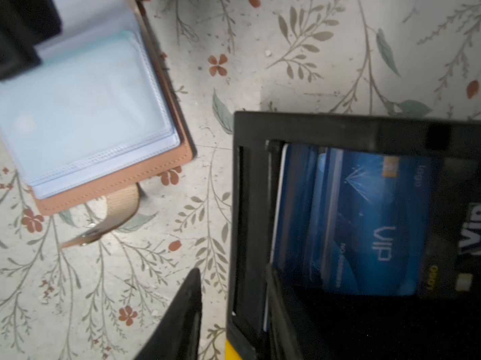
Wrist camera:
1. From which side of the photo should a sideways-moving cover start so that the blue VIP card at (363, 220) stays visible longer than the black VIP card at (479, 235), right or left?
right
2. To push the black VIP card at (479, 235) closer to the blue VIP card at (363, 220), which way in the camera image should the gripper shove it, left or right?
left
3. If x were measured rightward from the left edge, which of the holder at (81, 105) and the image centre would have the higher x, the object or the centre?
the centre
